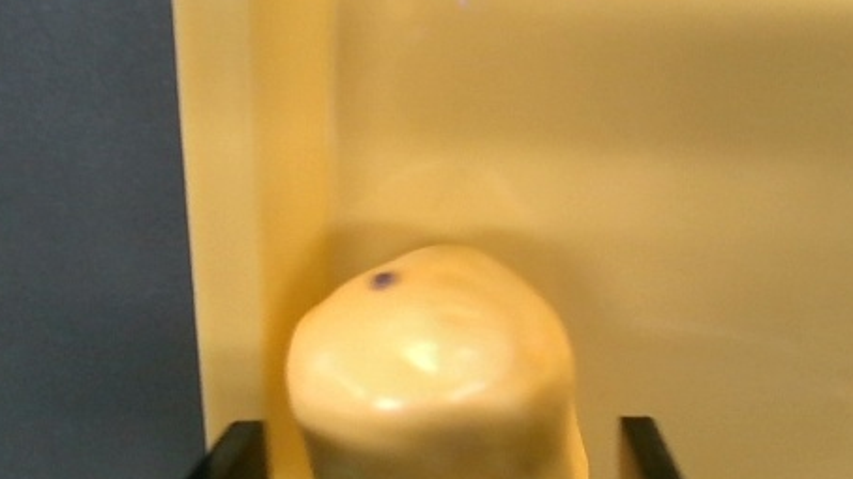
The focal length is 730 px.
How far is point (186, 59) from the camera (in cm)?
13.8
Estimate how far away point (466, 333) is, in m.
0.147
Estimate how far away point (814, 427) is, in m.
0.207
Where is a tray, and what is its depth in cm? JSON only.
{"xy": [788, 119], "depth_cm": 17.2}
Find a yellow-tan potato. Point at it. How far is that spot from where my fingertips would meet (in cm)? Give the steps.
Where the fingertips would meet: pixel (444, 476), depth ≈ 16.4 cm
Yellow-tan potato: pixel (440, 412), depth ≈ 14.4 cm
Ahead = object depth - fingertip depth = 14.4 - 16.4 = -2.0 cm
Right of the fingertips ≈ 0.0 cm
Down from the fingertips ≈ -2.0 cm
Straight-line distance = √(ahead² + right² + down²) = √((-2.0)² + 0.0² + (-2.0)²) = 2.8 cm
